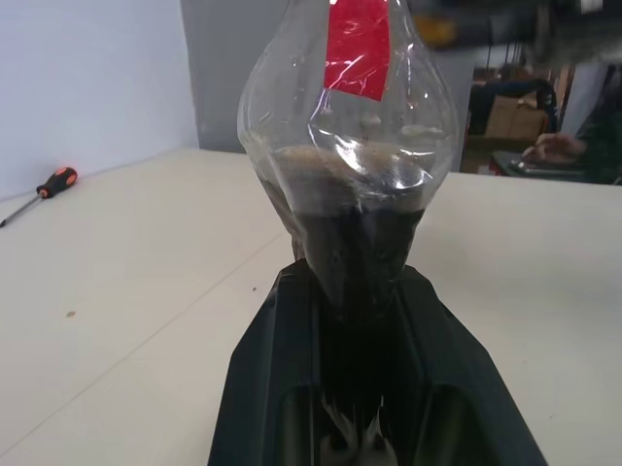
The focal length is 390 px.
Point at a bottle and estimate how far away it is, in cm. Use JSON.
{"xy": [348, 186], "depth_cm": 6.2}
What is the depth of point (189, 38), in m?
0.75
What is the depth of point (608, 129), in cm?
86.8
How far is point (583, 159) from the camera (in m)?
0.94
